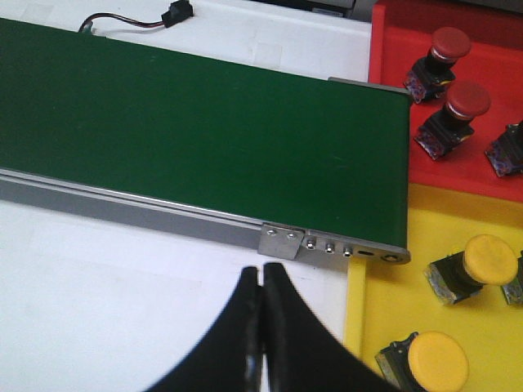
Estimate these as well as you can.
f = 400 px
Q: Tell me which way, left or right, the TCP should go for the yellow tray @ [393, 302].
A) right
B) left
A: A
Q: What's the planar correction from the current tool axis to the red button @ [451, 42]?
A) left: 18.4 centimetres and up: 6.5 centimetres
B) right: 18.4 centimetres and down: 6.5 centimetres
C) right: 18.4 centimetres and up: 6.5 centimetres
D) left: 18.4 centimetres and down: 6.5 centimetres
A: C
Q: left or right for the yellow button @ [489, 259]
A) left
B) right
A: B
